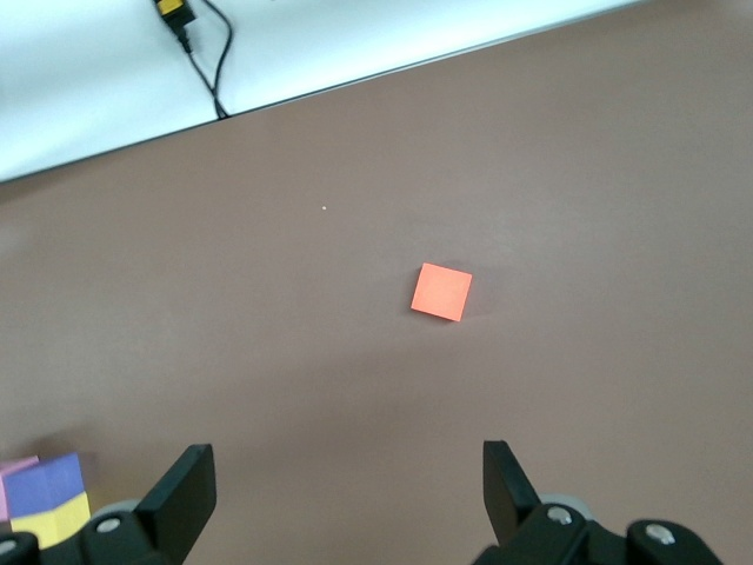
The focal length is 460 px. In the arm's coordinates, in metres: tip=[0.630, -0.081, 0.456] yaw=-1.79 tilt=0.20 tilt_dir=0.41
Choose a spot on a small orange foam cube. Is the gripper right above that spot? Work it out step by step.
Small orange foam cube: pixel (442, 287)
Going straight down, the gripper lands at: (409, 343)
Gap right in the image ≈ 0.045 m
Gap up in the image ≈ 0.073 m
Image right, in the arm's axes = (cos(yaw), sin(yaw)) = (cos(-1.79), sin(-1.79)) = (-0.217, -0.976)
Image up, in the arm's axes = (-sin(yaw), cos(yaw)) = (0.976, -0.217)
Move = gap right × image right + gap up × image up = 0.045 × (-0.217, -0.976) + 0.073 × (0.976, -0.217) = (0.061, -0.060) m
Goal = tip + move = (0.630, -0.081) + (0.061, -0.060) = (0.691, -0.141) m
Distance to move = √(0.061² + (-0.060)²) = 0.086 m
Lined up (within 0.02 m)? 0.086 ≥ 0.02, so no
